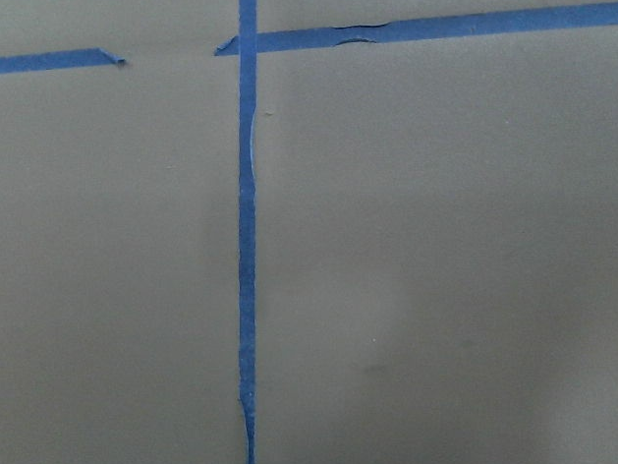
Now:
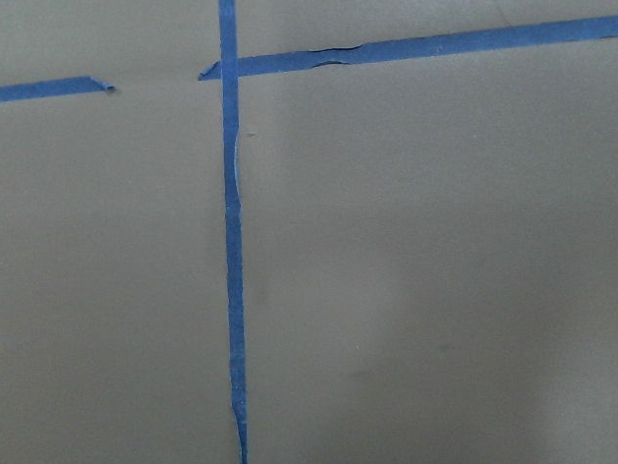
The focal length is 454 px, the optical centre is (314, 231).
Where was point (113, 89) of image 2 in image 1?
[124, 63]
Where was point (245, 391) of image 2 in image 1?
[254, 383]
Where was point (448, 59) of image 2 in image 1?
[481, 40]
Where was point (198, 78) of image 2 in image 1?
[215, 53]
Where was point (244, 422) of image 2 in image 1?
[252, 414]
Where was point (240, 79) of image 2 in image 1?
[258, 55]
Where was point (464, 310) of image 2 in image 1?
[488, 304]
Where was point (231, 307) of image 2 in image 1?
[242, 295]
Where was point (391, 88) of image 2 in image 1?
[419, 69]
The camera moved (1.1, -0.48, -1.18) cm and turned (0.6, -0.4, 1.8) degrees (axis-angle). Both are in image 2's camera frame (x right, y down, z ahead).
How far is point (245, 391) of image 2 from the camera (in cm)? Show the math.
Same point in image 1: (254, 383)
Lens distortion: small
Corrected for the turn = (254, 383) rotated by (-0.6, 0.4, -1.8) degrees = (262, 390)
Disparity in x = 262 - 245 = 17 px
Pixels from centre = 262 - 314 = -52 px
Depth = (focal length * move right - pixels from centre * move ahead) / disparity = (454 * 1.1 - (-52) * (-1.18)) / 17 = (499.4 - 61.36) / 17 = 438.04 / 17 = 25.8 cm
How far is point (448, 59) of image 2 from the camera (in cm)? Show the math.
Same point in image 1: (481, 40)
Lens distortion: small
Corrected for the turn = (481, 40) rotated by (-0.6, 0.4, -1.8) degrees = (478, 40)
Disparity in x = 478 - 448 = 30 px
Pixels from centre = 478 - 314 = 164 px
Depth = (focal length * move right - pixels from centre * move ahead) / disparity = (454 * 1.1 - 164 * (-1.18)) / 30 = (499.4 - (-193.52)) / 30 = 692.92 / 30 = 23.1 cm
